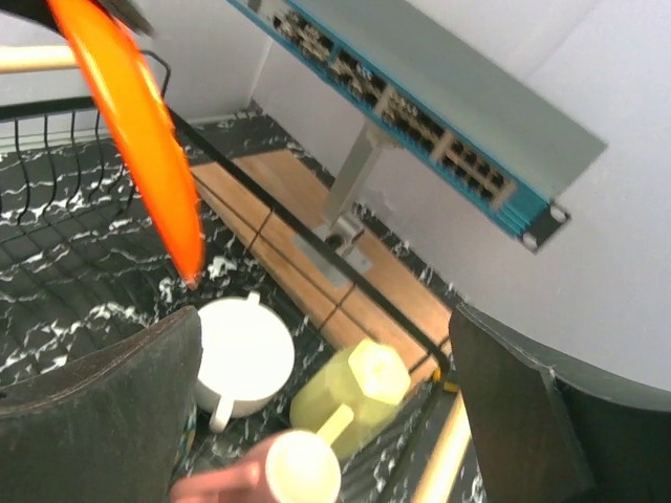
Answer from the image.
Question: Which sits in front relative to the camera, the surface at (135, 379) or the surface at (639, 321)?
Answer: Should be the surface at (135, 379).

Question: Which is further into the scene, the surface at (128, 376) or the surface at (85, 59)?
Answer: The surface at (85, 59).

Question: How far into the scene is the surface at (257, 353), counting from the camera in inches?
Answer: 16.7 in or so.

